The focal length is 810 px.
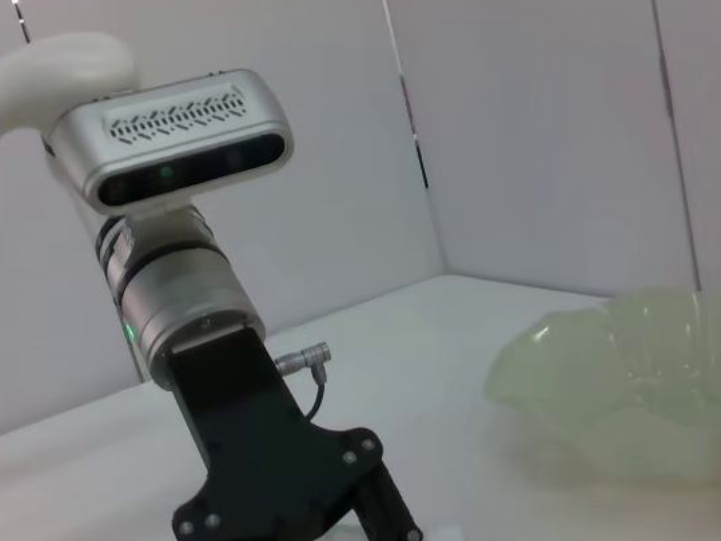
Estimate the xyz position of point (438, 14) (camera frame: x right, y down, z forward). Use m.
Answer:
(0.084, -0.277, 0.885)

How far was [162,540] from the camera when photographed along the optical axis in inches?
20.37

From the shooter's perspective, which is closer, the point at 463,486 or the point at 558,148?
the point at 463,486

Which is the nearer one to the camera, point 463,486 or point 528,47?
point 463,486

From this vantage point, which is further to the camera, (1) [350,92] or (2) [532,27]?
(1) [350,92]

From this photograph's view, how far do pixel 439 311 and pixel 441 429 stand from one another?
0.307 meters

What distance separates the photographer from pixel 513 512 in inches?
17.67

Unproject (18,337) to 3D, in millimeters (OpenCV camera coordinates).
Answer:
(-364, 71, 864)

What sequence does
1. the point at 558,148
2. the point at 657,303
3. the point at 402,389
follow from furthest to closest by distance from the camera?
the point at 558,148 > the point at 402,389 > the point at 657,303

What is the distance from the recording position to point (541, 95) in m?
0.783

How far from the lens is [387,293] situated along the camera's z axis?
1.023 m

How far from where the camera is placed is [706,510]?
0.409 meters

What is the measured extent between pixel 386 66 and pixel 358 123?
0.077m

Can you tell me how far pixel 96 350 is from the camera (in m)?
0.895

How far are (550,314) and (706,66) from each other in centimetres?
22.5

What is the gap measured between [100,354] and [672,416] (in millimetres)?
615

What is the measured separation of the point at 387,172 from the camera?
100.5 centimetres

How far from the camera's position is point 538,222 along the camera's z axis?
2.788ft

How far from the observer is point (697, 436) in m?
0.395

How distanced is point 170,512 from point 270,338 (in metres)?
0.392

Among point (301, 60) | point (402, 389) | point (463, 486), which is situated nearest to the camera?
point (463, 486)

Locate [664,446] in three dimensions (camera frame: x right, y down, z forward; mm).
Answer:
(151, 88, 405)

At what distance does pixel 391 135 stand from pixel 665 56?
41.0 cm
